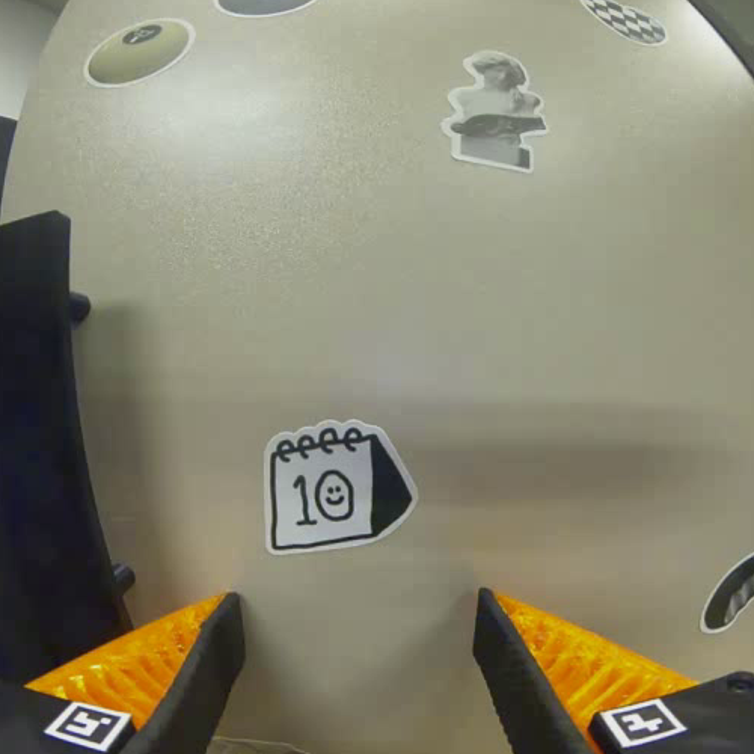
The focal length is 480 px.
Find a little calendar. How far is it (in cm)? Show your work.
Pixel: (343, 493)
Edges: (266, 490), (409, 479)
Size in the image = √((409 - 266)² + (490 - 479)²) = 143 px
True size ≈ 4.4 cm
Distance from the camera = focal length × true size / size in the image = 480 × 4.4 / 143 = 14.8 cm
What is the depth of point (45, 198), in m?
0.139
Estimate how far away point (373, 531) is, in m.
0.146
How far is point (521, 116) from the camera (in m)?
0.140
